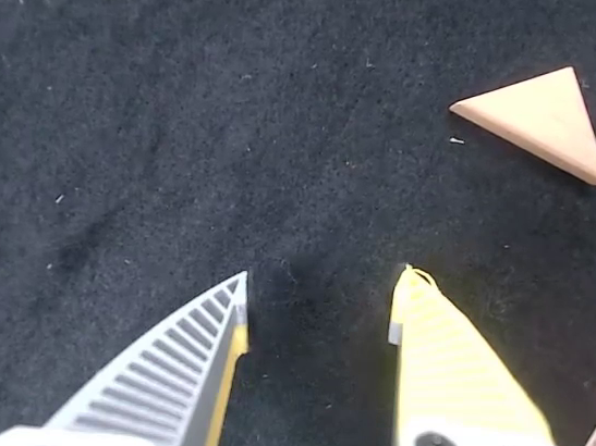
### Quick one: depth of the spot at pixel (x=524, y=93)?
5.5 in.

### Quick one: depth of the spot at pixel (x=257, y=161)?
5.6 in.

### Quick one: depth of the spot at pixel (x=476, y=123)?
5.7 in.

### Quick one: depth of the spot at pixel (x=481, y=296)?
5.8 in.

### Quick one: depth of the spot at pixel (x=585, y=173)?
5.7 in.

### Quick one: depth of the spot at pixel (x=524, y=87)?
5.6 in.

